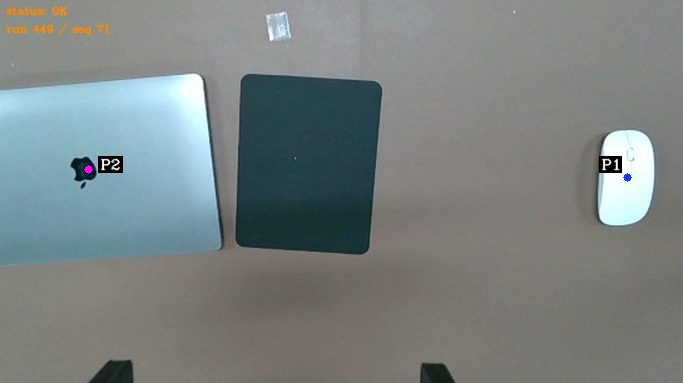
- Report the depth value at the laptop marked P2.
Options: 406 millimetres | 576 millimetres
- 576 millimetres
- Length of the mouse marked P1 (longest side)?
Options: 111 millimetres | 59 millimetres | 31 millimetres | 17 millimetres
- 111 millimetres
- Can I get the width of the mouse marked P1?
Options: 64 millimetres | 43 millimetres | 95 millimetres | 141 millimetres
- 64 millimetres
